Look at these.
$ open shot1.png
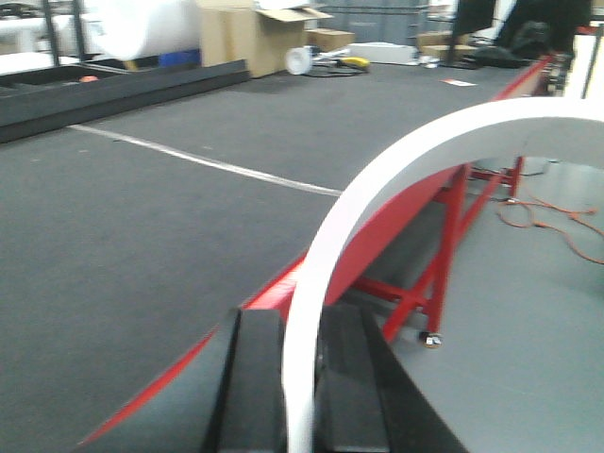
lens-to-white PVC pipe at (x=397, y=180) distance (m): 0.14
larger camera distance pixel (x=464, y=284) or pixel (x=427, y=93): pixel (x=464, y=284)
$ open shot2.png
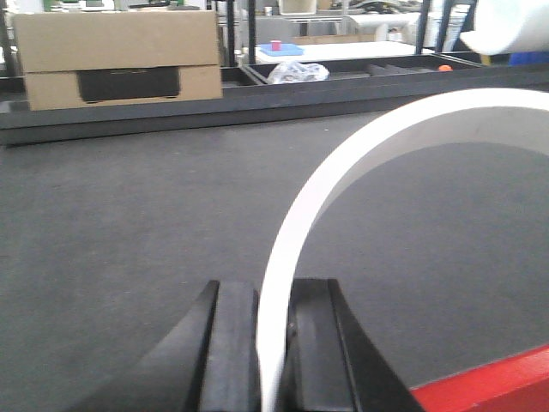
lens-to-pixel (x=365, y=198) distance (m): 0.78
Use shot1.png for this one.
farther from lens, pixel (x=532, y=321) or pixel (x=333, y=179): pixel (x=532, y=321)
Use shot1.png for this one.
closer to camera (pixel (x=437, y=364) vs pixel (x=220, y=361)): pixel (x=220, y=361)
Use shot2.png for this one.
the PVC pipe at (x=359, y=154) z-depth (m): 0.14
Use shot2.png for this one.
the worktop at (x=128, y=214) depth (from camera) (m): 0.74
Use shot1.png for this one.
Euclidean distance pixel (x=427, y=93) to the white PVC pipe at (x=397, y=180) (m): 1.47
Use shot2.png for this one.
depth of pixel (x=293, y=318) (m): 0.09
